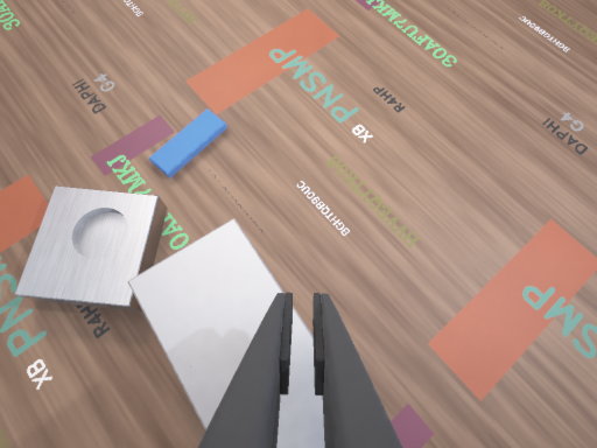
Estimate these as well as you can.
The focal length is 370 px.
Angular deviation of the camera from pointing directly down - 21 degrees
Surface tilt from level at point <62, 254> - 0 degrees
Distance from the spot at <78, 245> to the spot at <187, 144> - 0.086 m
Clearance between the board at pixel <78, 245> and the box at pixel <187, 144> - 0.020 m
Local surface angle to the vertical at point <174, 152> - 90 degrees
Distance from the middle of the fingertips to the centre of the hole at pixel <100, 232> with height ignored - 0.117 m
